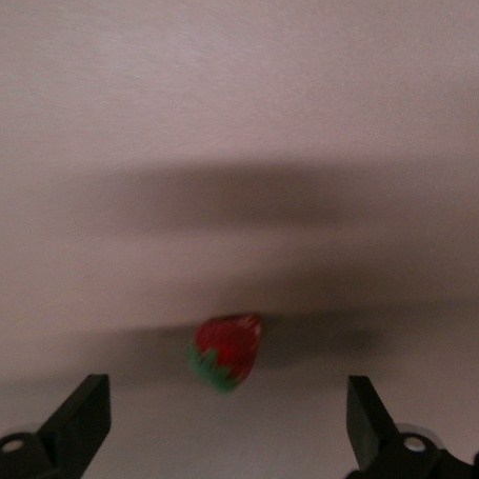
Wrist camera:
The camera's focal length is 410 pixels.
For the fingers to line up with the strawberry, the hand should shift 2 millimetres to the left.
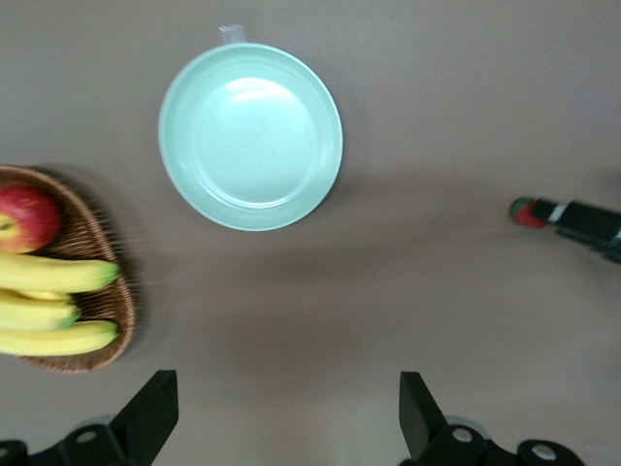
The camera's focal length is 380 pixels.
For the fingers to line up with the mint-green plate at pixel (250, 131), the hand should shift 61 millimetres to the left.
